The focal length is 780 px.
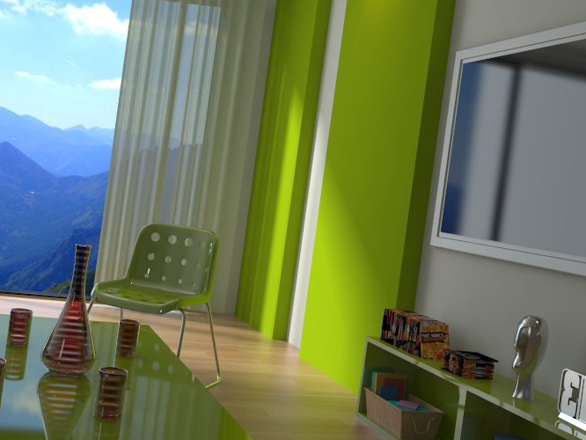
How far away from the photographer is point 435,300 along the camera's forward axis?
3740mm

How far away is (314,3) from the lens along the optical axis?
5.36m

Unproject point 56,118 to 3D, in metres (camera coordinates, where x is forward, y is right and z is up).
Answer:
(11.47, -3.54, 1.52)

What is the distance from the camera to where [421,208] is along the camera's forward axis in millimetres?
3880

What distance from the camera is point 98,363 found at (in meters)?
2.57

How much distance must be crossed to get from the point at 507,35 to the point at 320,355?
6.98 ft

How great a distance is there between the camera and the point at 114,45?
1160 centimetres

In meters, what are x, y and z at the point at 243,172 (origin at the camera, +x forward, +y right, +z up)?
(6.14, -0.39, 0.38)

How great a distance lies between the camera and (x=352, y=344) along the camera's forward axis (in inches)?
167

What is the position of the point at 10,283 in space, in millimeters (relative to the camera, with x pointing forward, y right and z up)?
(11432, -4207, -951)

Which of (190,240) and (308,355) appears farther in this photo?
(190,240)

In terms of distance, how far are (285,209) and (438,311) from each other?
6.33 feet

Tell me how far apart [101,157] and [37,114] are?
3.70ft

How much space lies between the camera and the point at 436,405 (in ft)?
11.7

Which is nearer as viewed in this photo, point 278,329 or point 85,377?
point 85,377

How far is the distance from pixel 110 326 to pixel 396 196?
1.60 meters

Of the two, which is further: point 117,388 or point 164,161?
point 164,161

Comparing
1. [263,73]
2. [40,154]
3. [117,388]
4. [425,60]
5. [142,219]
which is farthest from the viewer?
[40,154]

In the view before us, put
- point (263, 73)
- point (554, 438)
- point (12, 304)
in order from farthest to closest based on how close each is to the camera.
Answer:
point (263, 73) > point (12, 304) > point (554, 438)

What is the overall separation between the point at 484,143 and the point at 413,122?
54cm

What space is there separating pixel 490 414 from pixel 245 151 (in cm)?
341

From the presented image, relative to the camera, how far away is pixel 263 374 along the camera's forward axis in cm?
429

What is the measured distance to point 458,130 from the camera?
12.0 feet
